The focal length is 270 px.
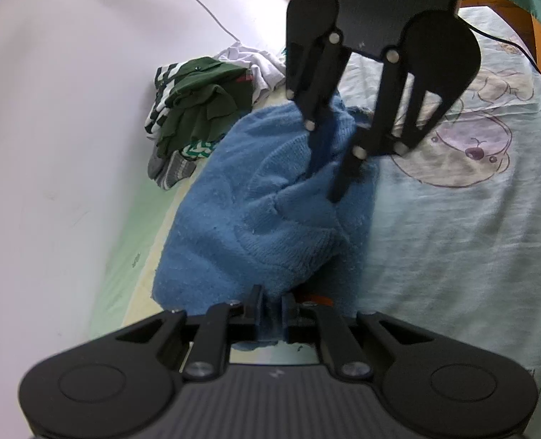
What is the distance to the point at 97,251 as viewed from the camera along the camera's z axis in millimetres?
540

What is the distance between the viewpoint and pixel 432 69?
0.352 ft

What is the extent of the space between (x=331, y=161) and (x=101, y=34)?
29.27 inches

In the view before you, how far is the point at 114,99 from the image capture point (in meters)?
0.550

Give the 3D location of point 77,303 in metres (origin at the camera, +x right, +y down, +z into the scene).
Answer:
(-0.466, 0.195, 0.490)

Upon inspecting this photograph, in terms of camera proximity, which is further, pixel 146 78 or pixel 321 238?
pixel 146 78

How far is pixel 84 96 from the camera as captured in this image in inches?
19.20

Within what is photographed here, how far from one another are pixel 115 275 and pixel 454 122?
0.633 m

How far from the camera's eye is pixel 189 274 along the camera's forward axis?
0.670ft

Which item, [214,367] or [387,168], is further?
[387,168]

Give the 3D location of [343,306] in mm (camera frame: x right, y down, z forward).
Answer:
(51, 61, 176)

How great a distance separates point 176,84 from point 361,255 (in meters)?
0.531

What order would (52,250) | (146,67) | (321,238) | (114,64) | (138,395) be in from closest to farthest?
1. (138,395)
2. (321,238)
3. (52,250)
4. (114,64)
5. (146,67)

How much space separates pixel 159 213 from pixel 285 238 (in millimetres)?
386

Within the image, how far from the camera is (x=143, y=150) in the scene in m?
0.622

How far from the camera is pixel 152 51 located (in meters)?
0.604

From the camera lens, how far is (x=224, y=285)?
7.20 inches

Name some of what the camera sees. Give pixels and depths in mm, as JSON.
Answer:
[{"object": "cartoon bear", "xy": [470, 147], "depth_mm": 165}, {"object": "bed", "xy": [449, 239], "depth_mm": 151}, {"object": "dark green garment", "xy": [203, 108], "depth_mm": 475}, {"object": "white wall", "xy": [75, 132], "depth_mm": 485}, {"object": "blue sweater", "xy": [256, 218], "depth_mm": 197}]
